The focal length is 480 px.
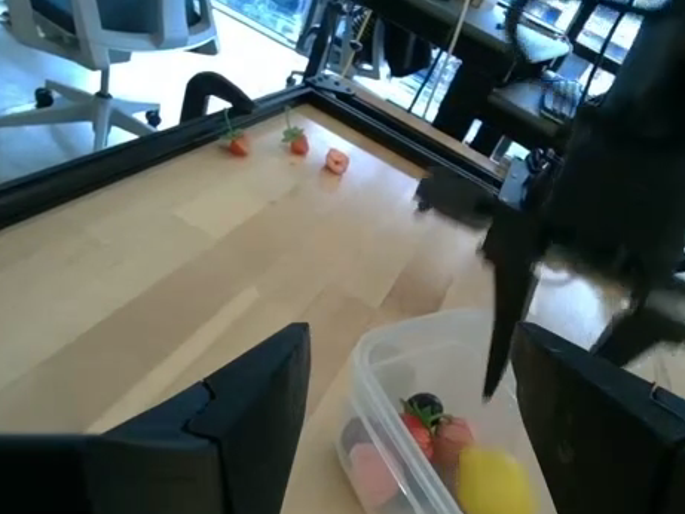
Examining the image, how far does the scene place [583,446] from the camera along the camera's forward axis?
2.92 inches

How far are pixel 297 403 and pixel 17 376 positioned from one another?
0.249 meters

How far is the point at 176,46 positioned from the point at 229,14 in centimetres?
215.4

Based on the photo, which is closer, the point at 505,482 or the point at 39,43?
the point at 505,482

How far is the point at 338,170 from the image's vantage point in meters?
0.579

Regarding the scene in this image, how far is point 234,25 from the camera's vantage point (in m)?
3.388

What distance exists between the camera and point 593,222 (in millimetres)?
212

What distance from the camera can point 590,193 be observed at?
210 mm

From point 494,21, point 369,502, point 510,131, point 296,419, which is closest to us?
point 296,419

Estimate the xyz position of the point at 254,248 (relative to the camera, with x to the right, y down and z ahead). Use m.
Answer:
(-0.075, -0.007, 0.422)

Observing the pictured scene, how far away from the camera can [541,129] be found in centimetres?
88.0

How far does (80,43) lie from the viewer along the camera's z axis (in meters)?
1.432

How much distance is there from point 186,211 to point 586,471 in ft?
1.314

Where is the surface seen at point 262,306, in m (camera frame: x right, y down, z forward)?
(-0.061, 0.038, 0.374)

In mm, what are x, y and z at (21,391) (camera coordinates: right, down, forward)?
(-172, 72, 265)

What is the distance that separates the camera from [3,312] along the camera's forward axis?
0.968ft

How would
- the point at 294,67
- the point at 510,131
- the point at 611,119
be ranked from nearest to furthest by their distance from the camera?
the point at 611,119, the point at 510,131, the point at 294,67

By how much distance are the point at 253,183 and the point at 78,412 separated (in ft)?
0.939

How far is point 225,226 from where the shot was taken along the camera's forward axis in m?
0.430

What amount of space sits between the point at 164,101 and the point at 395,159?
1.830 meters

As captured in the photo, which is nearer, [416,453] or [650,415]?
[650,415]

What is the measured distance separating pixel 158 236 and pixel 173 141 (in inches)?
5.30

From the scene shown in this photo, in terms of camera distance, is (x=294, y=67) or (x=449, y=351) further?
(x=294, y=67)
